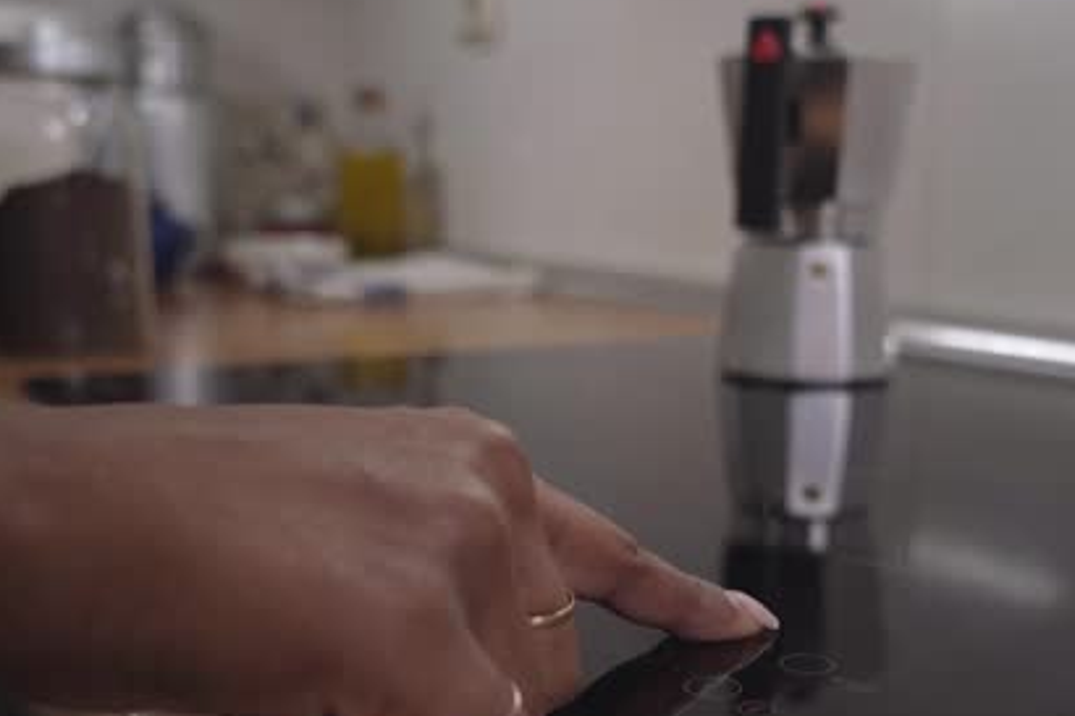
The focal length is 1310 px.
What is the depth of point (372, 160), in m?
1.764
